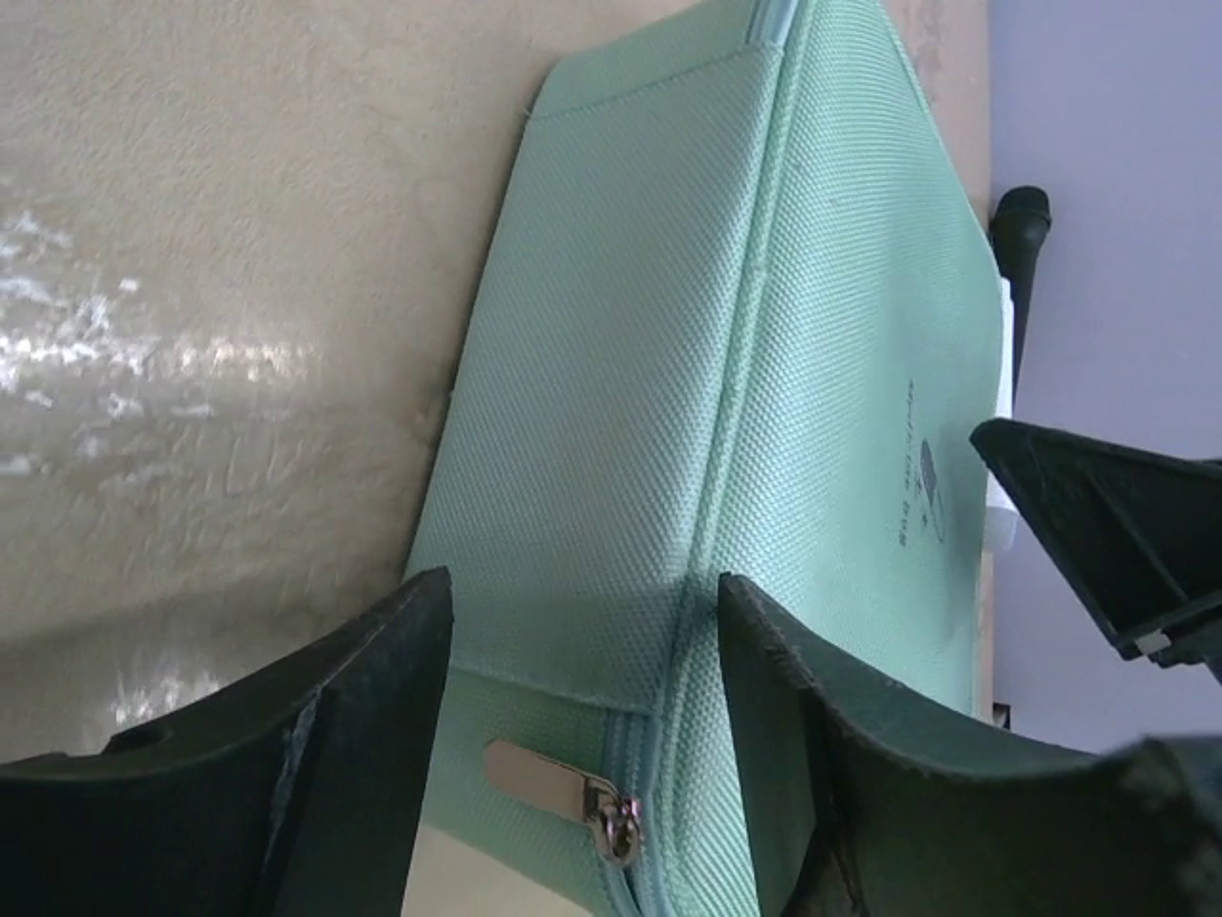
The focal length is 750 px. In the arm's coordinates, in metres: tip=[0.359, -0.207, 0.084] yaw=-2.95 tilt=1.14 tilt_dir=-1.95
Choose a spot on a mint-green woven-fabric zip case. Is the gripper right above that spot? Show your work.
Mint-green woven-fabric zip case: pixel (732, 358)
Going straight down, the gripper lands at: (483, 575)
Gap right in the image ~ 0.028 m
Gap up in the image ~ 0.048 m
Image right, in the arm's axes = (cos(yaw), sin(yaw)) = (cos(-2.95), sin(-2.95)) = (-0.982, -0.190)
Image up, in the arm's axes = (-sin(yaw), cos(yaw)) = (0.190, -0.982)
Move = gap right * image right + gap up * image up = 0.028 * (-0.982, -0.190) + 0.048 * (0.190, -0.982) = (-0.018, -0.052) m
Goal = tip + move = (0.359, -0.207) + (-0.018, -0.052) = (0.341, -0.259) m
Distance to move = sqrt((-0.018)**2 + (-0.052)**2) = 0.055 m
Lined up (within 0.02 m)? 0.055 >= 0.02, so no
